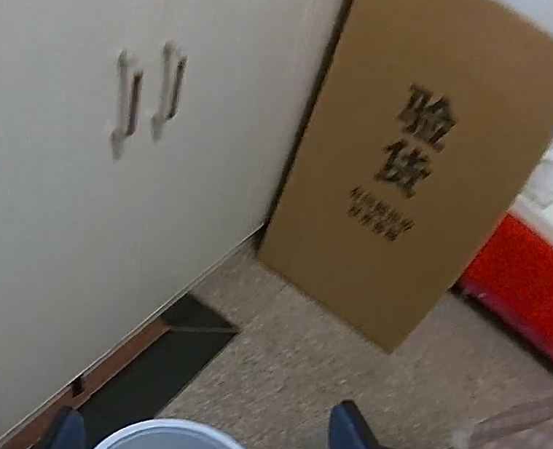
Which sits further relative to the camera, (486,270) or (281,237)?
(486,270)

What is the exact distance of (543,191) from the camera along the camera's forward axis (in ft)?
3.739

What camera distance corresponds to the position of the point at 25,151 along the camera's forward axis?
35.6cm

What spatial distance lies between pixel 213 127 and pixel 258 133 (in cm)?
16.4

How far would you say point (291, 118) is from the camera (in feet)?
2.904

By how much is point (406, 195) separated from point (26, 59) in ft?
2.434

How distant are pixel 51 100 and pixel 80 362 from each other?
486 mm

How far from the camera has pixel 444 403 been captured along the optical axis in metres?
0.997

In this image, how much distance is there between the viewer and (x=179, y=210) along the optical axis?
2.284 feet

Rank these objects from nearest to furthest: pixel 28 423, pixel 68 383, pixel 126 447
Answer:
pixel 126 447, pixel 28 423, pixel 68 383

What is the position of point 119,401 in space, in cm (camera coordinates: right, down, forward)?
(-29.0, 32.7, 74.9)

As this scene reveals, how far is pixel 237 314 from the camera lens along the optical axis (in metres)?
1.001

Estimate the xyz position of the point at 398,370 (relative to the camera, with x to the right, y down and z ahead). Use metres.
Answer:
(0.307, 0.345, 1.029)

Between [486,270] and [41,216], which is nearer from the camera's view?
[41,216]

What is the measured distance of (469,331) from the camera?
48.32 inches

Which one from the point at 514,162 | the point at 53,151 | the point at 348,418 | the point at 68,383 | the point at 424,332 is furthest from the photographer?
the point at 424,332

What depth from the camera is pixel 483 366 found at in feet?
3.734

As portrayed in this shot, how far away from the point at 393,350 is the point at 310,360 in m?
0.234

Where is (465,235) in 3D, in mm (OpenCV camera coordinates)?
(385, 10, 855)

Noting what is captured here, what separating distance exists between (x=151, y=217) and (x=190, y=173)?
89mm

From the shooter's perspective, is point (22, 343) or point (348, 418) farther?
point (22, 343)

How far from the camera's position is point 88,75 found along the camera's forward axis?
0.377 m

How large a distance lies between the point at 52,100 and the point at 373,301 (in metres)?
0.849
